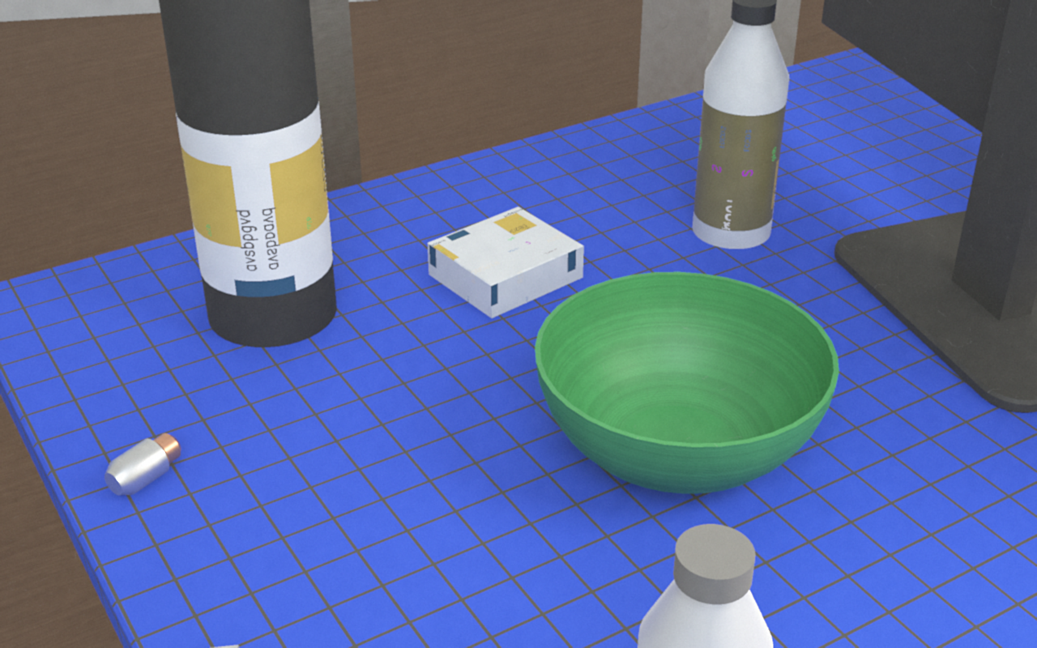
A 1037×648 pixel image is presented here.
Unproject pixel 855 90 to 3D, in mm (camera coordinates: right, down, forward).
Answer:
(307, -213, 1236)

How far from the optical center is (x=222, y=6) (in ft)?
2.518

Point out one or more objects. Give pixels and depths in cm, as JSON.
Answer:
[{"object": "bottle", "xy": [741, 131], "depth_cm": 95.0}, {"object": "box", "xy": [505, 261], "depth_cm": 93.6}]

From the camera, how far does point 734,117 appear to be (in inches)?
37.23

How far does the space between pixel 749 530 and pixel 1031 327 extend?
28.2 cm

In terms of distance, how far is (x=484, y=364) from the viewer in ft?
2.896

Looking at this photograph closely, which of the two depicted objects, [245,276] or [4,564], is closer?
[245,276]

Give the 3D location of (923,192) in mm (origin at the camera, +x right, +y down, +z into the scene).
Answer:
(321, -104, 1075)

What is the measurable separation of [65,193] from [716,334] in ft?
7.804

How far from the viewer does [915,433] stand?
82.3 cm

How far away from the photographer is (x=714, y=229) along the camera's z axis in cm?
100.0

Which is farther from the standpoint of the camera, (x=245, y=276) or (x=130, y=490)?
(x=245, y=276)

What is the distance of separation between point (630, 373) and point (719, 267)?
0.556ft

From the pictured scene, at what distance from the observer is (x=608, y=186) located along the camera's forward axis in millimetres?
1083

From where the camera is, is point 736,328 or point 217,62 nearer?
point 217,62

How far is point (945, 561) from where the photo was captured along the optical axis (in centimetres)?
73.2

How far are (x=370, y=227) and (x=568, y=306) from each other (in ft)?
0.865

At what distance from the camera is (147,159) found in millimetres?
3065
